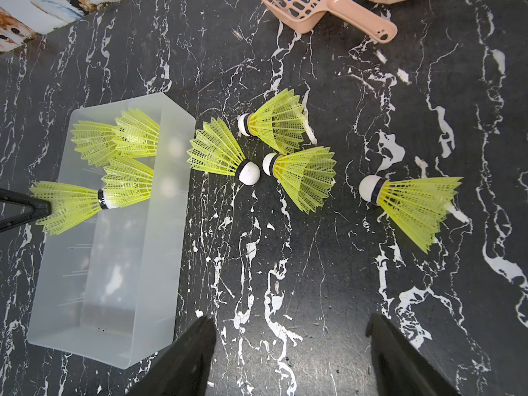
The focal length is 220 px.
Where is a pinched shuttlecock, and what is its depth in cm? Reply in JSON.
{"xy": [414, 201], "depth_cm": 18.4}
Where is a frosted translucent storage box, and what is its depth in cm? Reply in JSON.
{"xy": [106, 293], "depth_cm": 32.2}
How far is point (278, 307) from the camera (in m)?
0.248
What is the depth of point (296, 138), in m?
0.273
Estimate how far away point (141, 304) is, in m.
0.241
